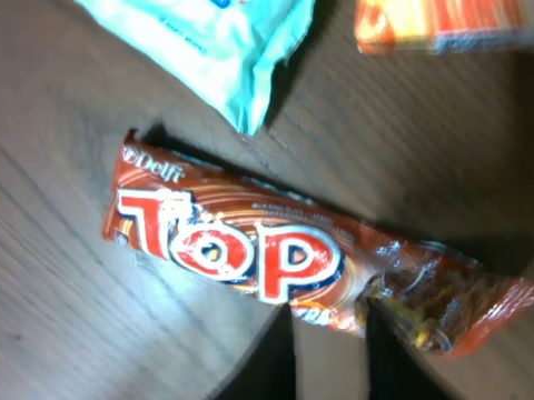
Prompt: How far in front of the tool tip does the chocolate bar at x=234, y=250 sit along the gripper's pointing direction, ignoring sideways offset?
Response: Around 45 mm forward.

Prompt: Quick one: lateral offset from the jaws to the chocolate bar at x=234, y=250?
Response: Maybe 33 mm to the left.

